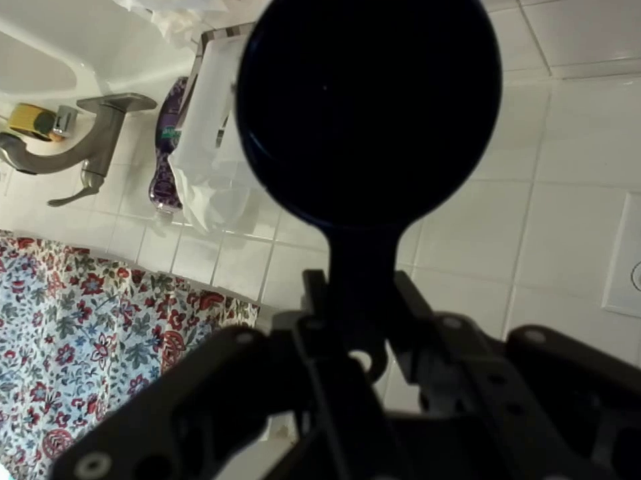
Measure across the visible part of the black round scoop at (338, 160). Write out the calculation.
Physical span: about 6.6 cm
Edge pixels: (248, 160), (478, 160)
Apparent span = 478 - 248 = 230 px
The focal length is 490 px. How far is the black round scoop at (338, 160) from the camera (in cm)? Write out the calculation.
Distance = focal length * physical span / apparent span = 490 * 6.6 / 230 = 14.1 cm
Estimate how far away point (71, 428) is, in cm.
88.2
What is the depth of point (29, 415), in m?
0.994
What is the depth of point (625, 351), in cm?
44.9
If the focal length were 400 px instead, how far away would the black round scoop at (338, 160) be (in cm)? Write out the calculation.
Distance = focal length * physical span / apparent span = 400 * 6.6 / 230 = 11.5 cm
